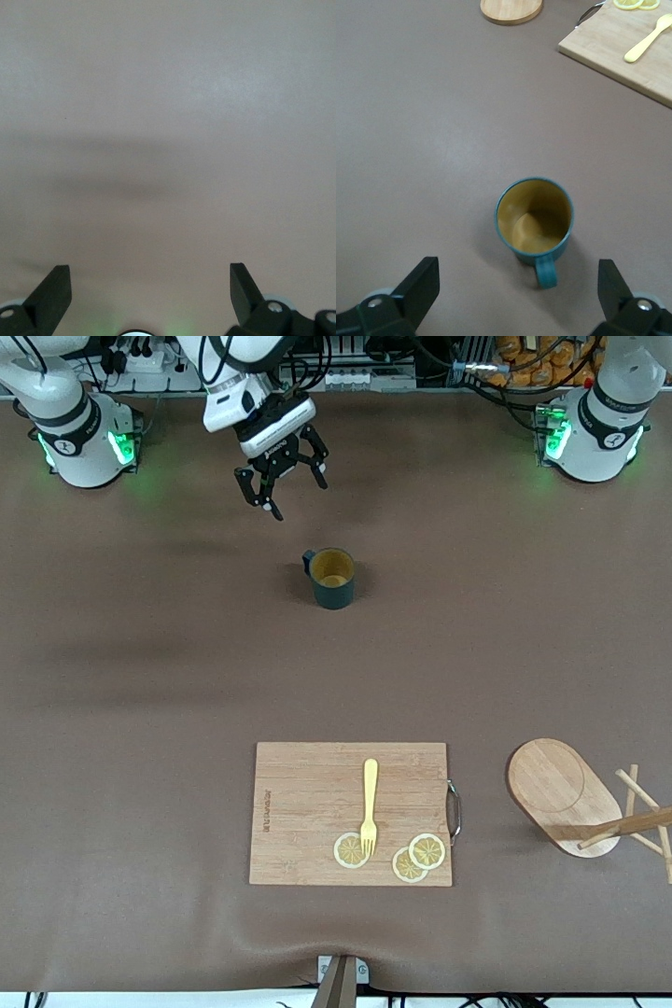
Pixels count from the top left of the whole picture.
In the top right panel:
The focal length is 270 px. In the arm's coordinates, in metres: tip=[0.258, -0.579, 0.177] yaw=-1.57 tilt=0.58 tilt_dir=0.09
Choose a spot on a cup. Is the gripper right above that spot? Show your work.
Cup: at (535, 223)
Going straight down, the gripper lands at: (537, 294)
Offset right in the image ≈ -0.003 m
Offset up in the image ≈ 0.089 m
Image right, in the arm's axes = (cos(yaw), sin(yaw)) = (cos(-1.57), sin(-1.57)) = (0.001, -1.000)
Image up, in the arm's axes = (-sin(yaw), cos(yaw)) = (1.000, 0.001)
Move = offset right * image right + offset up * image up = -0.003 * (0.001, -1.000) + 0.089 * (1.000, 0.001) = (0.089, 0.003) m
New position = tip + move = (0.258, -0.579) + (0.089, 0.003) = (0.347, -0.576) m
Length of the move = sqrt(0.089^2 + 0.003^2) = 0.089 m
Lined up (within 0.02 m)? 0.089 >= 0.02, so no
